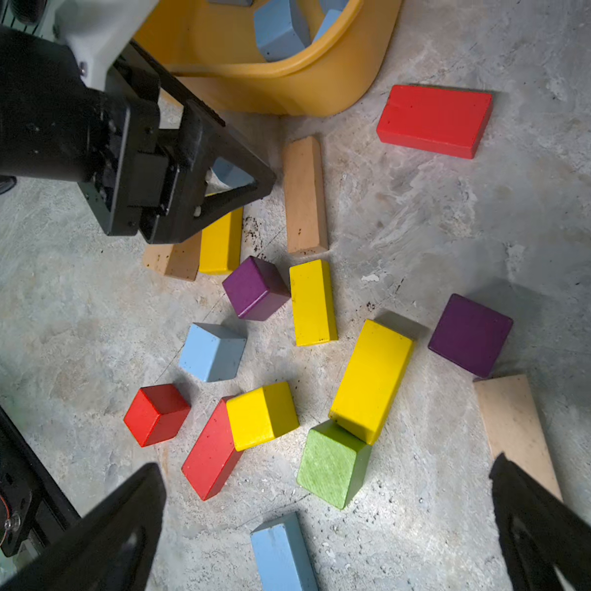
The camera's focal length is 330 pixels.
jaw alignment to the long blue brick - 0.023 m to the left and 0.133 m down
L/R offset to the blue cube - 0.073 m to the left
